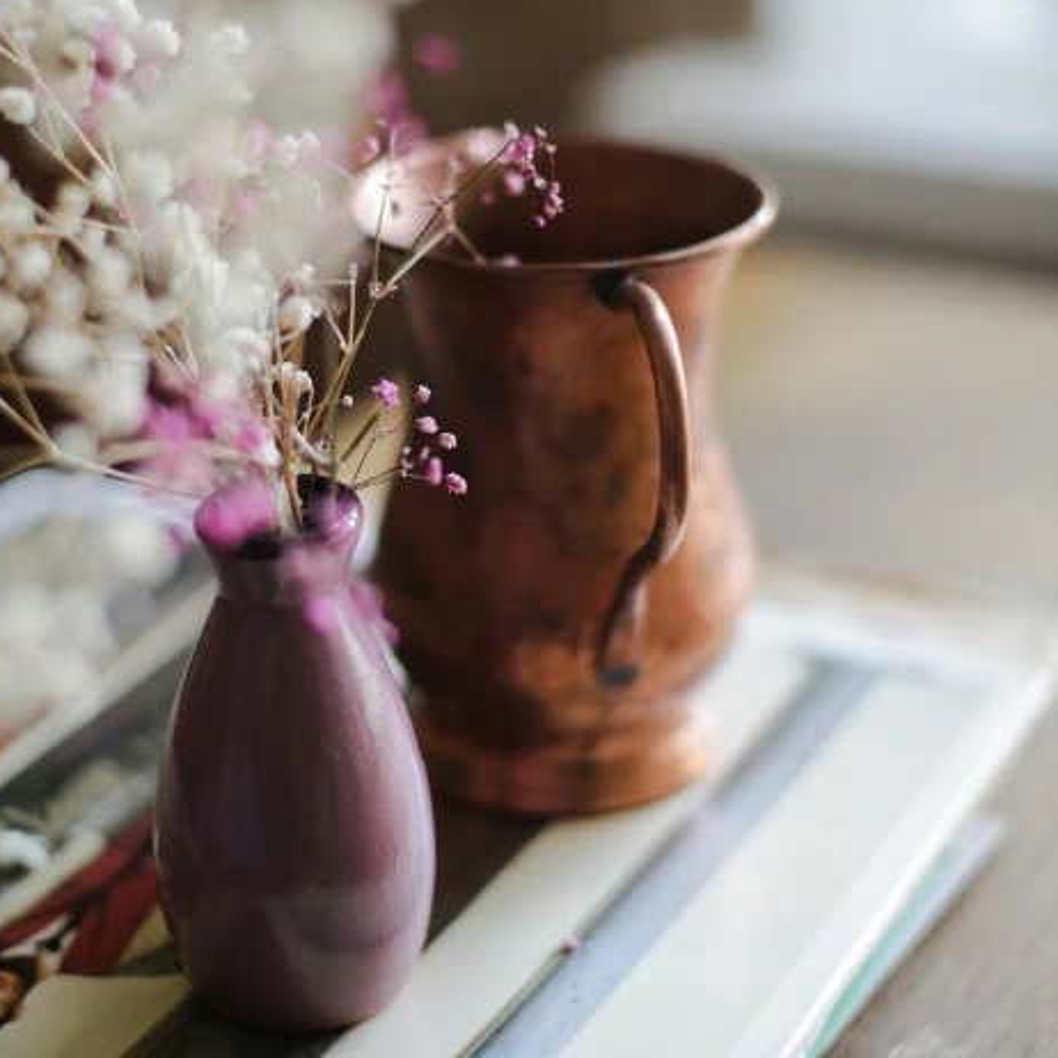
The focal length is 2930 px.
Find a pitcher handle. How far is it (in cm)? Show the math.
Position in the image: (669, 475)
Edge pixels: (633, 681), (660, 296)
Size in the image = √((660 - 633)² + (681 - 296)²) = 386 px
True size ≈ 8.5 cm
Depth = focal length × true size / size in the image = 2930 × 8.5 / 386 = 64.5 cm
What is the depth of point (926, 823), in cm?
70.3
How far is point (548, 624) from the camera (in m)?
0.680
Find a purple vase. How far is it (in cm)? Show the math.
Position in the image: (294, 793)
Edge pixels: (298, 1027), (312, 504)
Size in the image = √((312 - 298)² + (1027 - 504)²) = 523 px
True size ≈ 10.8 cm
Depth = focal length × true size / size in the image = 2930 × 10.8 / 523 = 60.5 cm
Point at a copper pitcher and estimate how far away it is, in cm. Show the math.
Position in the image: (569, 475)
Edge pixels: (555, 809), (587, 140)
Size in the image = √((587 - 555)² + (809 - 140)²) = 670 px
True size ≈ 15.6 cm
Depth = focal length × true size / size in the image = 2930 × 15.6 / 670 = 68.2 cm
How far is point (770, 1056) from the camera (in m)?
0.625
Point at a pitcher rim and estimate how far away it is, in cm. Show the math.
Position in the image: (619, 262)
Edge pixels: (353, 211), (779, 202)
Size in the image = √((779 - 353)² + (211 - 202)²) = 426 px
True size ≈ 9.8 cm
Depth = focal length × true size / size in the image = 2930 × 9.8 / 426 = 67.4 cm
